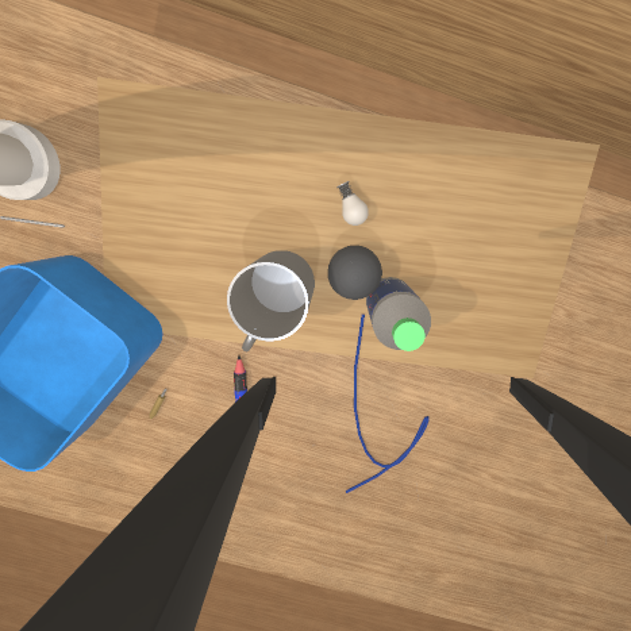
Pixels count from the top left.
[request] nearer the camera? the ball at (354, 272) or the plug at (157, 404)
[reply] ball
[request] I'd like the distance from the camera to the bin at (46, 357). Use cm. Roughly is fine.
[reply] 53
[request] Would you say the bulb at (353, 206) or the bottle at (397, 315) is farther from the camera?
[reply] bulb
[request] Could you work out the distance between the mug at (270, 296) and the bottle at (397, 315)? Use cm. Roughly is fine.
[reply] 19
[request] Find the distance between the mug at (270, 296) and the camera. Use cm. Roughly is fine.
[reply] 49
